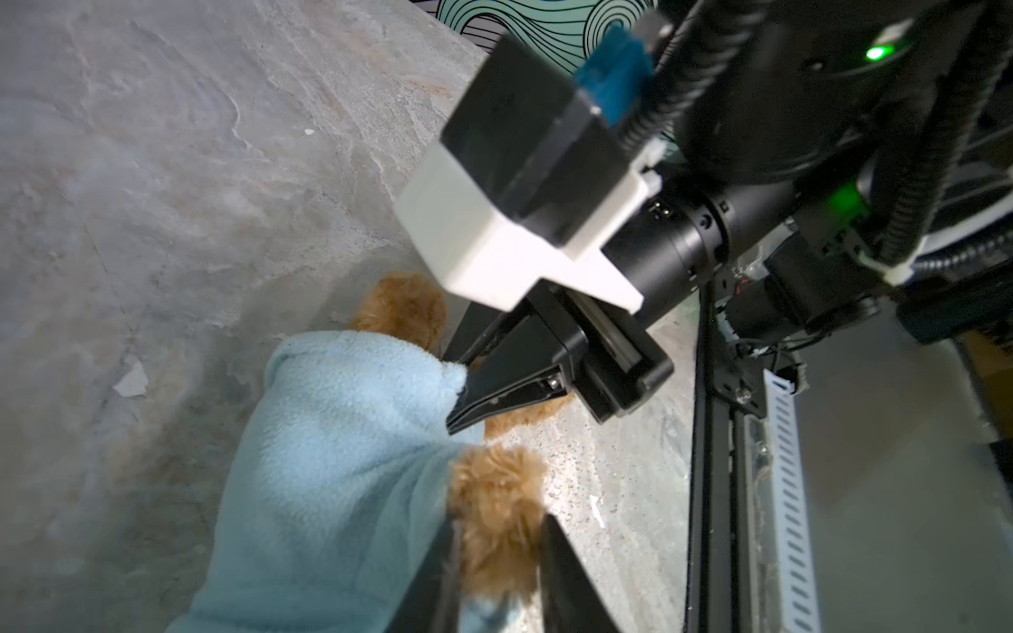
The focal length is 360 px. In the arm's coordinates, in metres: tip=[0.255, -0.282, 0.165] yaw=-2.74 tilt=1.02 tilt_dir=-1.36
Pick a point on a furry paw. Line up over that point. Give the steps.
Furry paw: at (496, 509)
Spot straight below the gripper: (496, 531)
Offset right in the image ≈ -0.004 m
Offset up in the image ≈ 0.004 m
Image right, in the arm's axes = (cos(yaw), sin(yaw)) = (cos(-2.74), sin(-2.74)) = (-0.920, -0.391)
Image up, in the arm's axes = (-sin(yaw), cos(yaw)) = (0.391, -0.920)
Move = offset right · image right + offset up · image up = -0.004 · (-0.920, -0.391) + 0.004 · (0.391, -0.920) = (0.005, -0.002) m
Goal = tip + move = (0.255, -0.282) + (0.005, -0.002) = (0.260, -0.284) m
Length of the move = √(0.005² + (-0.002)²) = 0.005 m
Lined up already (within 0.02 m)? 0.005 < 0.02, so yes
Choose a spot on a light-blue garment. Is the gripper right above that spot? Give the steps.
Light-blue garment: at (339, 460)
Spot straight below the gripper: (496, 531)
Offset right in the image ≈ -0.045 m
Offset up in the image ≈ 0.022 m
Image right, in the arm's axes = (cos(yaw), sin(yaw)) = (cos(-2.74), sin(-2.74)) = (-0.920, -0.391)
Image up, in the arm's axes = (-sin(yaw), cos(yaw)) = (0.391, -0.920)
Move = offset right · image right + offset up · image up = -0.045 · (-0.920, -0.391) + 0.022 · (0.391, -0.920) = (0.050, -0.003) m
Goal = tip + move = (0.255, -0.282) + (0.050, -0.003) = (0.305, -0.285) m
Length of the move = √(0.050² + (-0.003)²) = 0.050 m
Lined up (within 0.02 m)? 0.050 ≥ 0.02, so no
